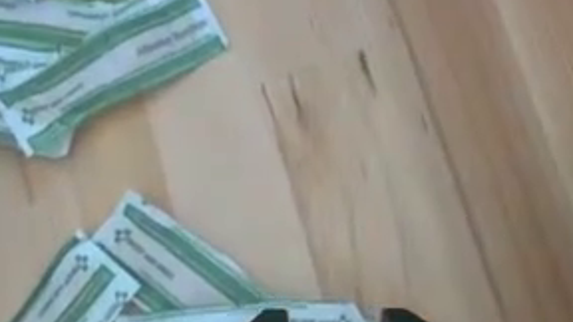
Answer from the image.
distance camera to point (6, 64) (millimetres):
240
distance camera to point (472, 82) (millimetres):
214
distance camera to the loose pale green-and-white strip packets at (160, 301) (millimetres):
208
